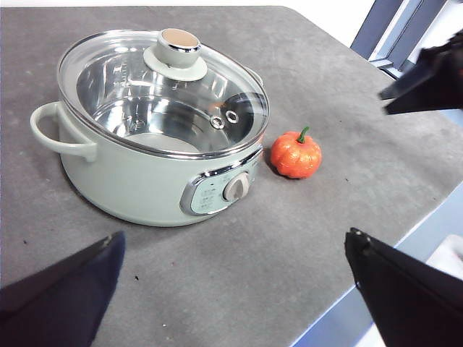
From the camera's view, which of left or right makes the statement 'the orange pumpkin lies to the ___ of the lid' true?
right
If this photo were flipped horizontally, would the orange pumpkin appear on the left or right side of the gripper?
left
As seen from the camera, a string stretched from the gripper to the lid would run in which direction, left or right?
left
